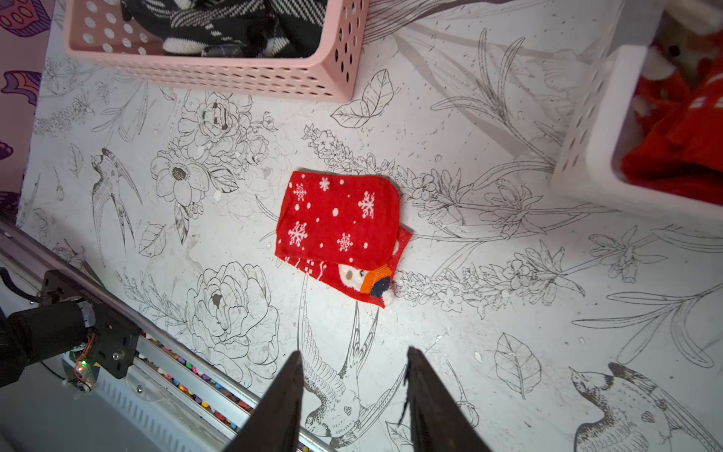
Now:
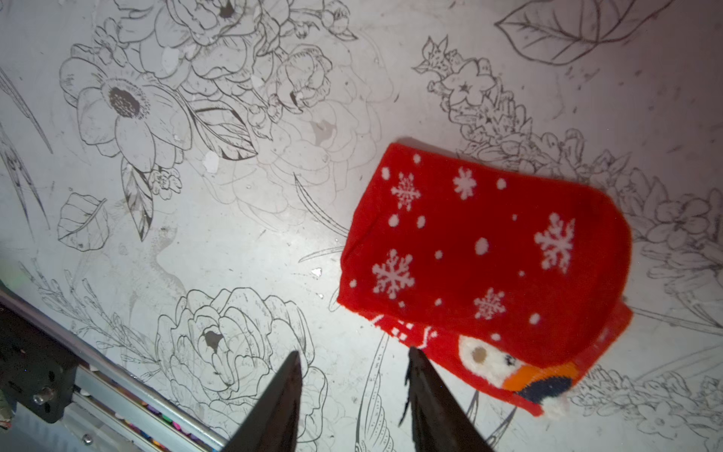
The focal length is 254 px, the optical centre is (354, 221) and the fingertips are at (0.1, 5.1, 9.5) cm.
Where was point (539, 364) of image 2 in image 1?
[371, 270]
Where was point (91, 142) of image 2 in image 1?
[161, 195]
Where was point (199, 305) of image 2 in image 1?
[210, 278]
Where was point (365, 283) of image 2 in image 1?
[285, 240]
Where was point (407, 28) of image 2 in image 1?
[297, 122]
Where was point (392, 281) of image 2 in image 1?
[297, 236]
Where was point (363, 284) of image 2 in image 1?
[284, 241]
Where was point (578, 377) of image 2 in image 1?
[392, 274]
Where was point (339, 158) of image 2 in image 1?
[274, 183]
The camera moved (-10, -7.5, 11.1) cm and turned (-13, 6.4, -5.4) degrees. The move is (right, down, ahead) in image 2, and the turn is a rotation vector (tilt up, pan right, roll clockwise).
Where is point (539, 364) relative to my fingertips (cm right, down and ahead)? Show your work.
Match in image 1: (371, 270)
Lens distortion: small
Without the rotation = (371, 270) rotated by (13, -6.4, 5.4) degrees = (341, 212)
Shift in x = 341 - 539 = -198 px
Pixels from centre = 341 - 354 = -13 px
Depth = (focal length × move right - pixels from centre × move ahead) / shift = (254 × (-10) - (-13) × 11.1) / (-198) = (-2540 - (-144.3)) / (-198) = -2395.7 / (-198) = 12.1 cm
Right of the camera ≈ 8.8 cm
Down from the camera ≈ 6.4 cm
From the fingertips = (right, down, depth) - fingertips = (8.8, 6.4, 12.1) - (0.1, 5.1, 9.5) = (8.7, 1.3, 2.6) cm
Between the fingers? no
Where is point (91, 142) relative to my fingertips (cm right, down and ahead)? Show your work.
Match in image 1: (161, 195)
Lens distortion: small
Without the rotation = (161, 195) rotated by (13, -6.4, 5.4) degrees = (104, 105)
Shift in y = 105 - 142 = -37 px
Pixels from centre = 105 - 221 = -116 px
Depth = (focal length × move down - pixels from centre × move ahead) / shift = (254 × (-7.5) - (-116) × 11.1) / (-37) = (-1905 - (-1287.6)) / (-37) = -617.4 / (-37) = 16.7 cm
Right of the camera ≈ -17.4 cm
Down from the camera ≈ -4.9 cm
From the fingertips = (right, down, depth) - fingertips = (-17.4, -4.9, 16.7) - (0.1, 5.1, 9.5) = (-17.5, -10.0, 7.2) cm
Between the fingers? no
